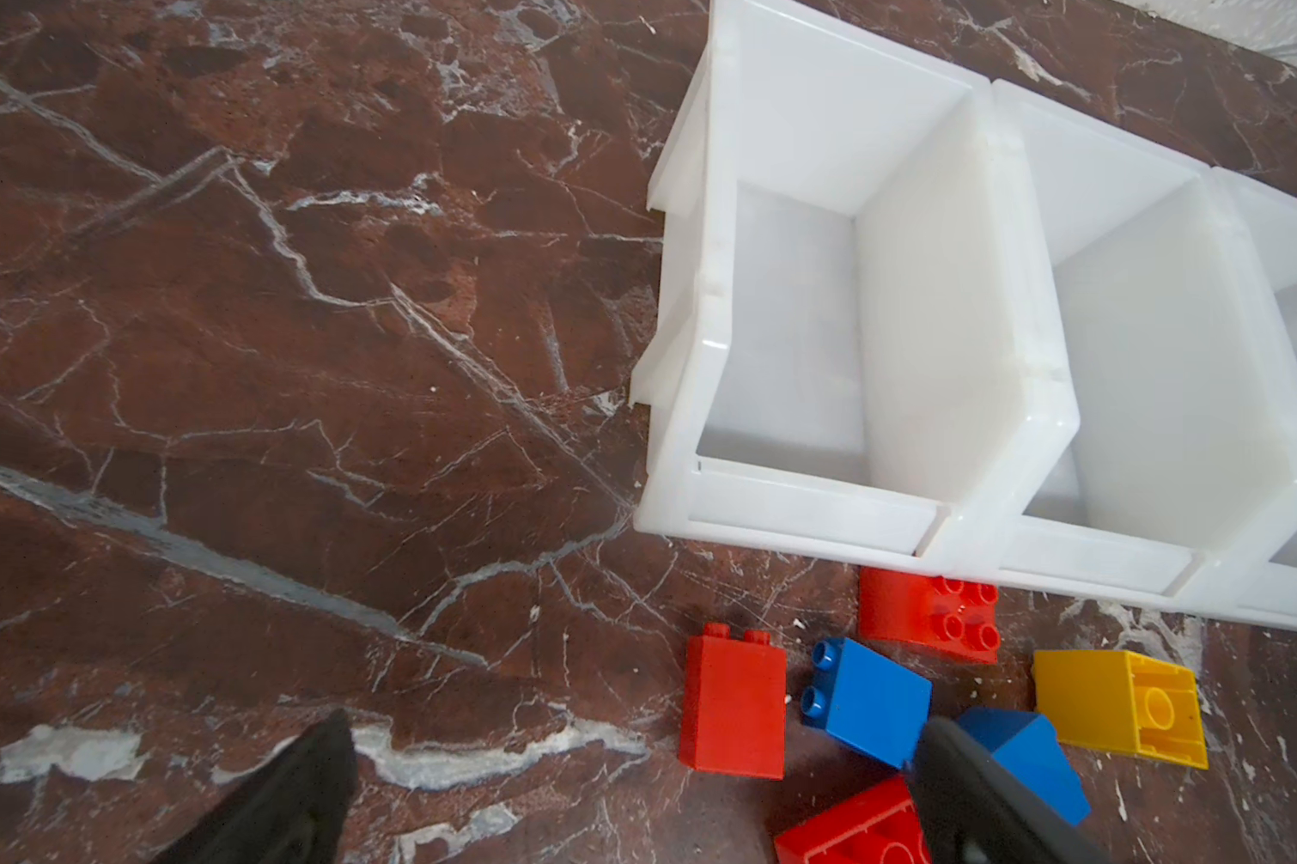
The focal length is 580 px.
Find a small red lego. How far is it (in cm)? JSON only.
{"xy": [922, 611], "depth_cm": 22.2}
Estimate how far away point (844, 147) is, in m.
0.258
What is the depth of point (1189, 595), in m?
0.234
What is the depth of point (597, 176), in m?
0.265
